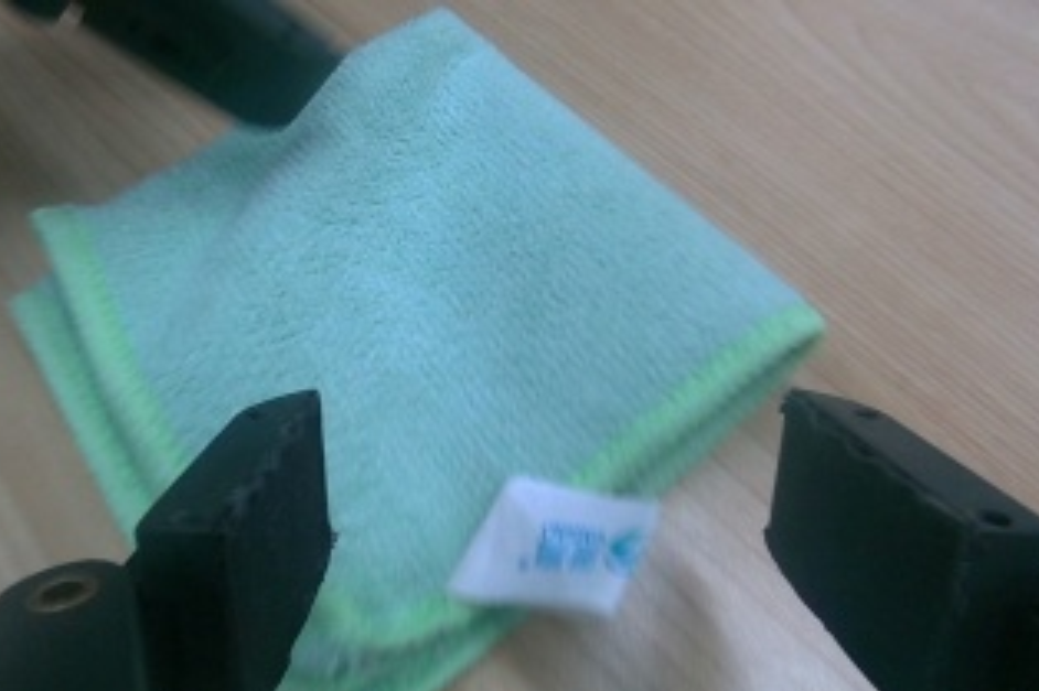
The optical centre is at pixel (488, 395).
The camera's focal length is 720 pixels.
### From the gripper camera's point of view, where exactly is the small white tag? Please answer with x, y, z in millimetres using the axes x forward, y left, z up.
(120, -11, -26)

